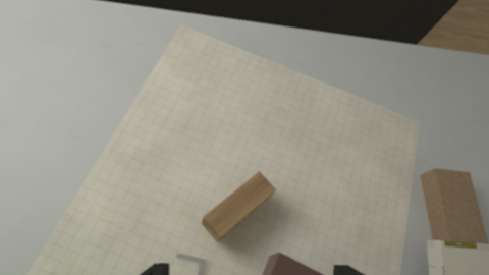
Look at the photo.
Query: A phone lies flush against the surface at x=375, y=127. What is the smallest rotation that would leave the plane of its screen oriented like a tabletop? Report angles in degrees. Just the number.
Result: 0
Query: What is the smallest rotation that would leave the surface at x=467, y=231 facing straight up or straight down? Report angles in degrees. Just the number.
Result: 0
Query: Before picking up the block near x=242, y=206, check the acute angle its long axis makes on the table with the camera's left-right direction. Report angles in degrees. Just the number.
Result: 42
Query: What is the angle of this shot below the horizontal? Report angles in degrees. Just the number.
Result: 61
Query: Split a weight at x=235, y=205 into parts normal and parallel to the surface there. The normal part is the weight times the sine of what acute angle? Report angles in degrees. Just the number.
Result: 90
